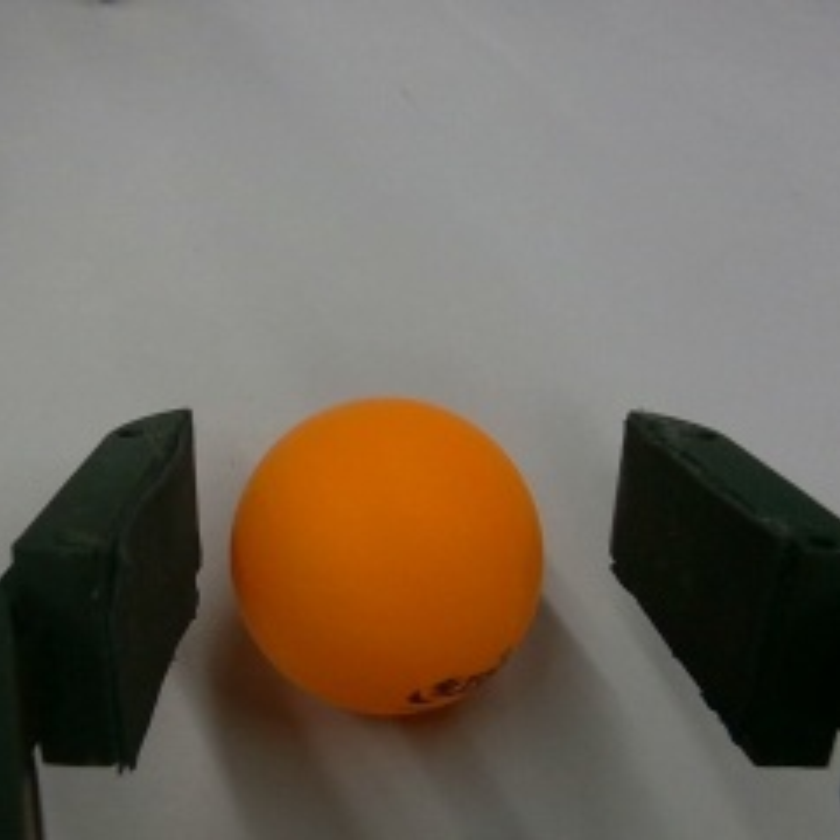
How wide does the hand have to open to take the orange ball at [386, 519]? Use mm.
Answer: 36
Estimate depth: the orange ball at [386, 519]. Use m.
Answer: 0.084
